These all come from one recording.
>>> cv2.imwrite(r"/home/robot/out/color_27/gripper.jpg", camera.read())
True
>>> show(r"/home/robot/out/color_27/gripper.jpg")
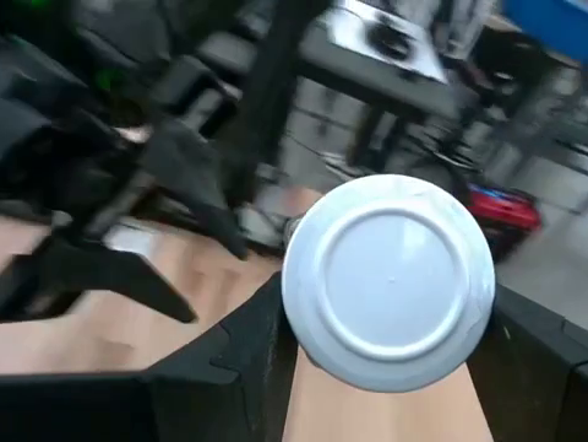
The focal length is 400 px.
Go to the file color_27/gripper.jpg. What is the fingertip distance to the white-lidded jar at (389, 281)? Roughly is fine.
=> Estimated at 29 mm.
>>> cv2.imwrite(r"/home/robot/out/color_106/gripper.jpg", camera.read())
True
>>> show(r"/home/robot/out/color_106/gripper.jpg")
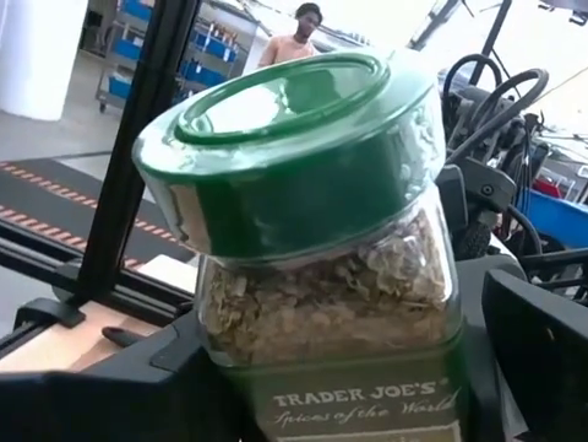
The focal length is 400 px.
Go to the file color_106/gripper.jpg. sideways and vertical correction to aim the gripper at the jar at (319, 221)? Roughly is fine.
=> The offset is 14 mm left and 35 mm up.
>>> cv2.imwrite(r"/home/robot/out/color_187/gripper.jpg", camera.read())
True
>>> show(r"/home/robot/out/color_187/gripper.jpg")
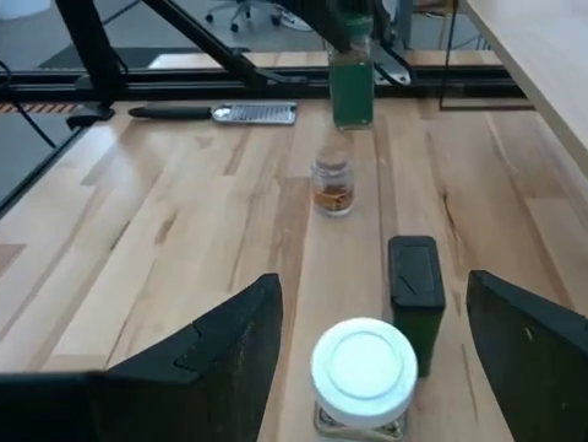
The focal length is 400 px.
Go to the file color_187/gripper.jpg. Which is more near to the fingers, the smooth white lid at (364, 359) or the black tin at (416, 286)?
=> My pick is the smooth white lid.
